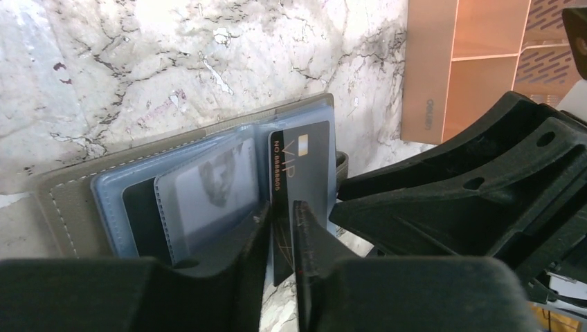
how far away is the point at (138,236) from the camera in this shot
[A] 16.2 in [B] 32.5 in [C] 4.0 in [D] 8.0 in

[C] 4.0 in

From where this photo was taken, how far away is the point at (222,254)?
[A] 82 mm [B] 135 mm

[A] 82 mm

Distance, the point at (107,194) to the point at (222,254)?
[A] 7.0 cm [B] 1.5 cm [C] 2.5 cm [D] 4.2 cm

[D] 4.2 cm

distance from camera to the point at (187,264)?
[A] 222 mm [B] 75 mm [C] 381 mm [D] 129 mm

[B] 75 mm

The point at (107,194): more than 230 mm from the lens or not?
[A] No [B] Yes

[A] No

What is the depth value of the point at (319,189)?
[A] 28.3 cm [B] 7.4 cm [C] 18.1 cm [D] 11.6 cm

[C] 18.1 cm

